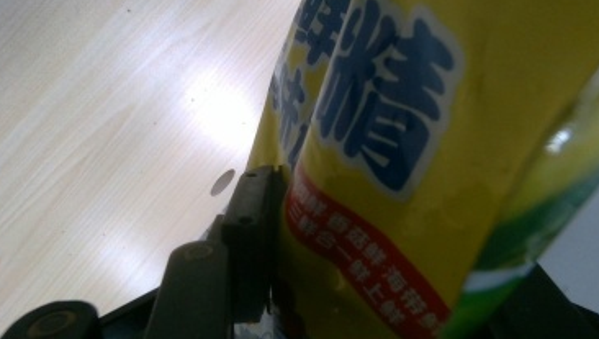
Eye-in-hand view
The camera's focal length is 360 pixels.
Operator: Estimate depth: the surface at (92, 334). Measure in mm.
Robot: 60 mm.
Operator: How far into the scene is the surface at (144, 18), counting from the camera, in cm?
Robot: 23.2 cm.
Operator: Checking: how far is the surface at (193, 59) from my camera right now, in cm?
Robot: 30.5 cm.
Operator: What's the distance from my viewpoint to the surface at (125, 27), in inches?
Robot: 8.8 in.
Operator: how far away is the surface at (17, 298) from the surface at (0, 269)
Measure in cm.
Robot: 7.0 cm.
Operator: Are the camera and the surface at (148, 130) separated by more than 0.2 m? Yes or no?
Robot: Yes.
